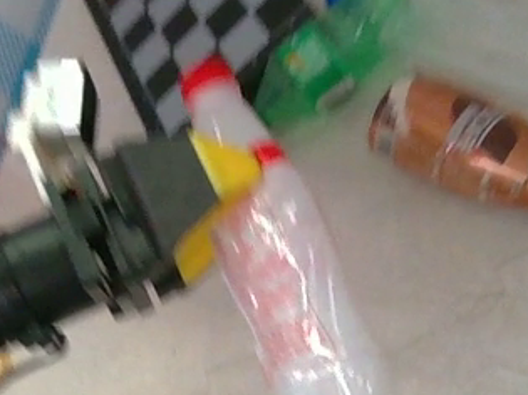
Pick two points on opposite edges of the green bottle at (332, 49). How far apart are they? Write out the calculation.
Actual size ≈ 6.6 cm
Endpoints: (308, 21), (363, 87)
Size in pixels = √((363 - 308)² + (87 - 21)²) = 86 px
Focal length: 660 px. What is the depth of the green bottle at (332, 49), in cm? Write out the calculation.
Distance = focal length · actual size / size in pixels = 660 · 6.6 / 86 = 50.7 cm
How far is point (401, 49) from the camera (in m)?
0.458
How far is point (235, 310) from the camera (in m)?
0.547
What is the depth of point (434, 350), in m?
0.435
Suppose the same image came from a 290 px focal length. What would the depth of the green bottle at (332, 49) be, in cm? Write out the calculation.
Distance = focal length · actual size / size in pixels = 290 · 6.6 / 86 = 22.3 cm
